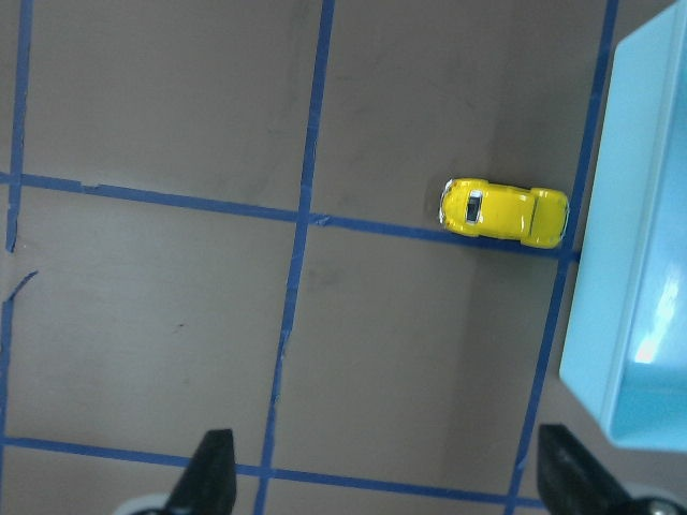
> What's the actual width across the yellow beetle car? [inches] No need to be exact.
2 inches
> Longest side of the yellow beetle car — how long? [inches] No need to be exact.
4 inches
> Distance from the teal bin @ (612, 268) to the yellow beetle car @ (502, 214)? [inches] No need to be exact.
4 inches
